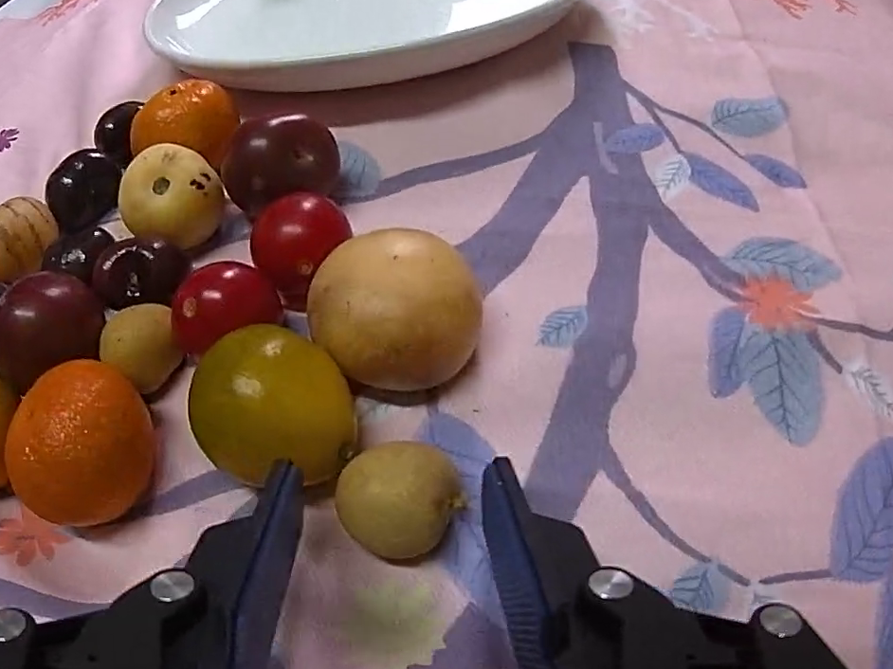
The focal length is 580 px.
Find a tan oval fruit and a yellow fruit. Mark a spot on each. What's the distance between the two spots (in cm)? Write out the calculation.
Tan oval fruit: pixel (392, 305), depth ≈ 13.9 cm
Yellow fruit: pixel (271, 395), depth ≈ 12.8 cm
Gap across the image ≈ 3.4 cm
Depth gap = 13.9 - 12.8 = 1.1 cm
Distance = √(gap across the image² + depth gap²) = √(3.4² + 1.1²) = 3.6 cm
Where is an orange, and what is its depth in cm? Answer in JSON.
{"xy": [82, 429], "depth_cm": 12.6}
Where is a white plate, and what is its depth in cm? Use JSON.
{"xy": [382, 19], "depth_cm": 28.4}
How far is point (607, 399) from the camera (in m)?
0.145
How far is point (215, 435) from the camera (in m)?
0.130
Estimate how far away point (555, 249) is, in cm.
17.9
